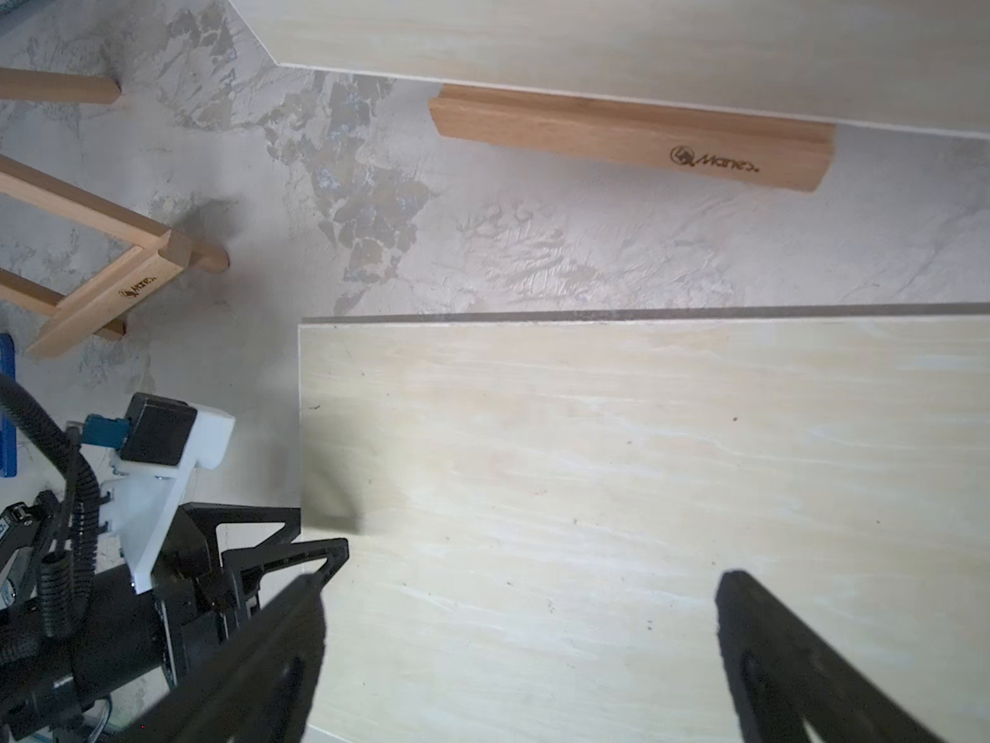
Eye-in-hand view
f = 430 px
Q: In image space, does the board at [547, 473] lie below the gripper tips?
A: nope
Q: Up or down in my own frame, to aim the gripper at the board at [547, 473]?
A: down
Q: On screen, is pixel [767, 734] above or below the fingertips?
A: below
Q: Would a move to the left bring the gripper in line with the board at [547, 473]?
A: nope
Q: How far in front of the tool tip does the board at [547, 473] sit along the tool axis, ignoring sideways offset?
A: 5.9 in
